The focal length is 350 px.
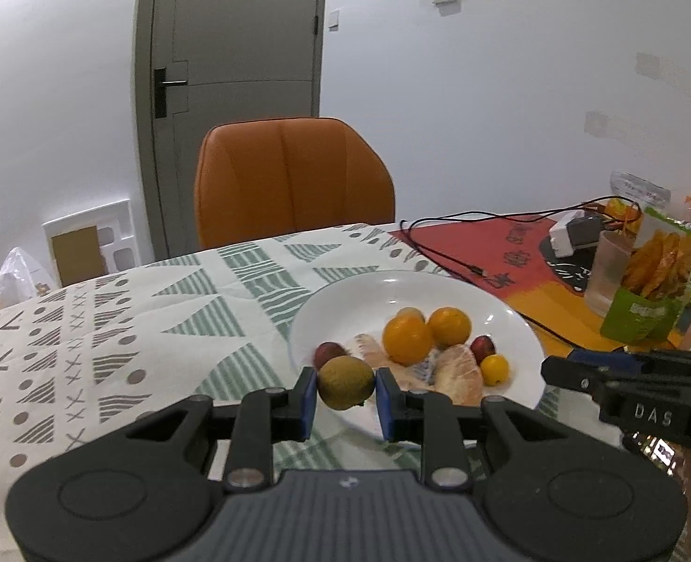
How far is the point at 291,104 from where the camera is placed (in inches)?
60.96

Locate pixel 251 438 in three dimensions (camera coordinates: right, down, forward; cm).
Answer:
(-2.2, 3.6, 7.2)

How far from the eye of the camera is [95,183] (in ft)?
4.022

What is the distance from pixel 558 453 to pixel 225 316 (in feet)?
1.046

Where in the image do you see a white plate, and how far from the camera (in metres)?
(516, 327), 0.285 metres

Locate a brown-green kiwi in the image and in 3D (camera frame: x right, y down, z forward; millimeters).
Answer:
(345, 387), at (0, 44, 141)

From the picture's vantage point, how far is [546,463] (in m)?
0.056

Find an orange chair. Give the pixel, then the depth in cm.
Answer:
(294, 180), 77.5 cm

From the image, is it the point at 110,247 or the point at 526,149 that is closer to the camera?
the point at 526,149

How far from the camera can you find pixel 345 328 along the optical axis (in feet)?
1.005

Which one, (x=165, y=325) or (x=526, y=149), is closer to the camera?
(x=165, y=325)

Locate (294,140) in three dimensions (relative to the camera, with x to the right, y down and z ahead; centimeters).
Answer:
(-11.8, -32.7, 75.9)

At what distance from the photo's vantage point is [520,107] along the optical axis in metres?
0.737

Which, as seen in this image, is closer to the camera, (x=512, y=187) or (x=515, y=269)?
(x=515, y=269)

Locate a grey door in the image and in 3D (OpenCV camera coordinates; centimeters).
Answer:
(240,75), at (-48.6, -95.6, 135.5)

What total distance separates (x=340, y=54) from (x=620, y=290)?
5.003ft

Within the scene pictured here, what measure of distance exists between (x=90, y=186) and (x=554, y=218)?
1.753m

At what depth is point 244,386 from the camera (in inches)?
10.03

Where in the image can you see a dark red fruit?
(330, 353)

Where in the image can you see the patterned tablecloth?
(118, 318)

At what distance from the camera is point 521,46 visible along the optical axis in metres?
0.659

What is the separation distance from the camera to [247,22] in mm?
1237

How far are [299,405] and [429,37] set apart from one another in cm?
119.8
